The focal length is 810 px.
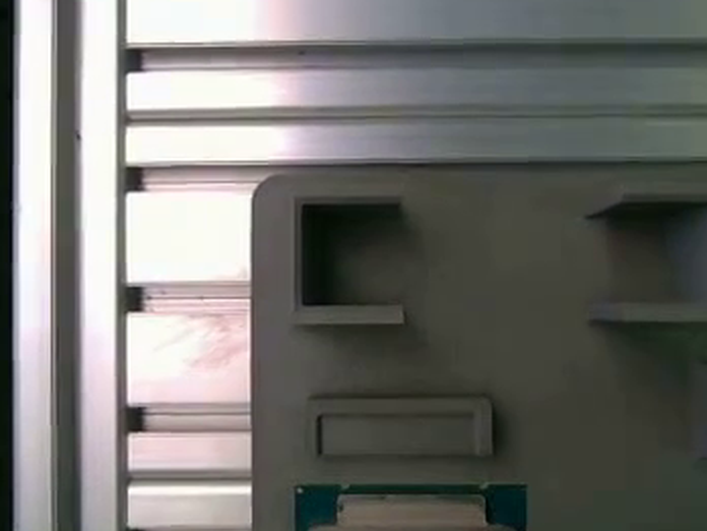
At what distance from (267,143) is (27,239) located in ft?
0.280

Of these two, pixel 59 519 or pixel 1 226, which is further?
pixel 1 226

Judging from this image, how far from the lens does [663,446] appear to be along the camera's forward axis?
0.256 metres

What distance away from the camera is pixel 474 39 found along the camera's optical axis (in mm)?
269

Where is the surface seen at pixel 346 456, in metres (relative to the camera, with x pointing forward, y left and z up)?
(0.254, 0.002, -0.060)

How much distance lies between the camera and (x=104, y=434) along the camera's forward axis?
0.872 ft

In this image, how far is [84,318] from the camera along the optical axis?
0.879 ft

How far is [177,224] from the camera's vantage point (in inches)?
10.58

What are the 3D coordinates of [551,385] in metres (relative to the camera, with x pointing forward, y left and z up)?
(0.257, -0.064, -0.039)

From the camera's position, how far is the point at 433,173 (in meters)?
0.269

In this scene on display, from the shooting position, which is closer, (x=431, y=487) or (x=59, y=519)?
(x=431, y=487)

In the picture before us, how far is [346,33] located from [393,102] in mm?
28

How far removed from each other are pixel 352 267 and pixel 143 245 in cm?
7.0

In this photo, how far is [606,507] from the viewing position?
256 mm

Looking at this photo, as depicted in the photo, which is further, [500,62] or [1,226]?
[1,226]

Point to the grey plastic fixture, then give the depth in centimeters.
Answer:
(630,387), 25.7 centimeters

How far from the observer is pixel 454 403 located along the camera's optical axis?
0.809 feet
